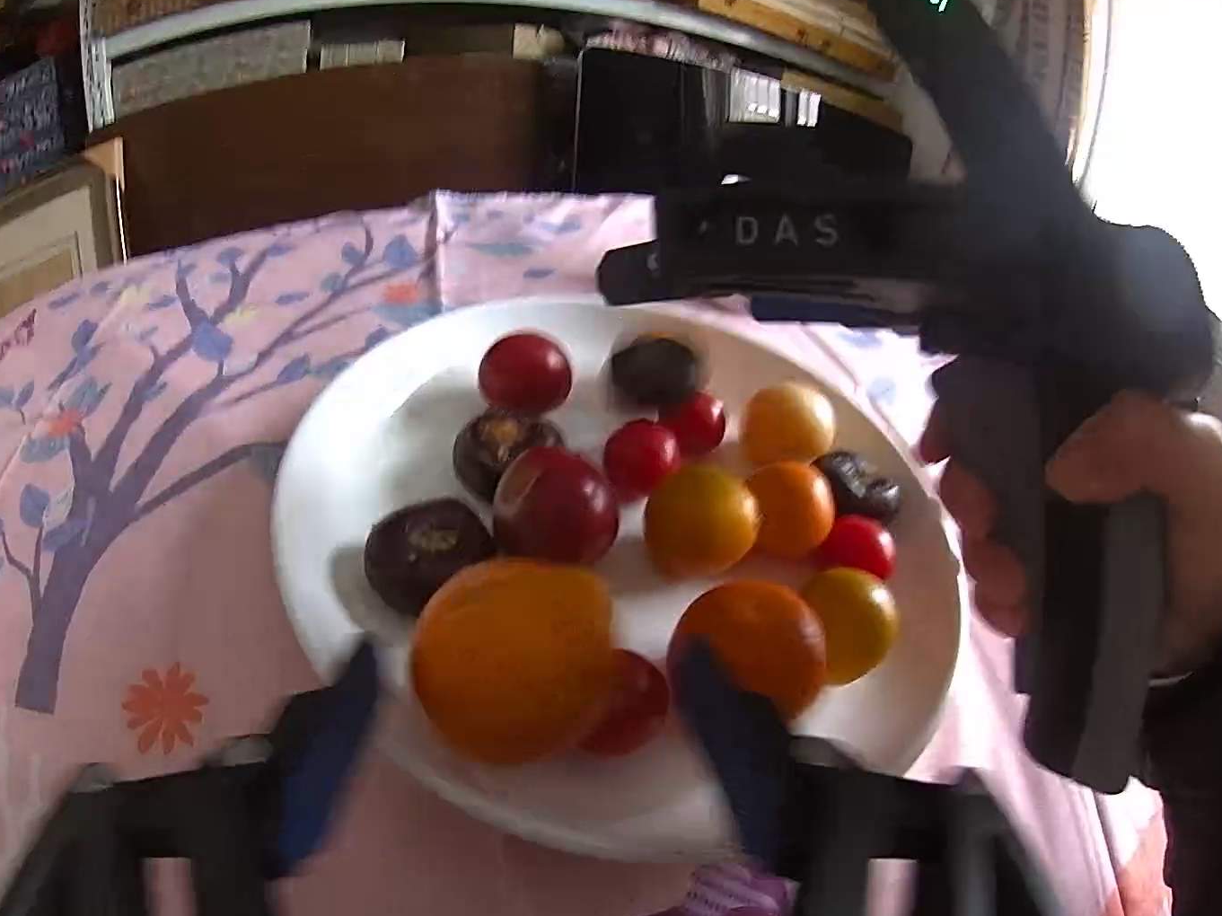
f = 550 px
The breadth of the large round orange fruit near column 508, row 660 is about 0.046 metres.
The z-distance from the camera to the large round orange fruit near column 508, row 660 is 0.110 metres.
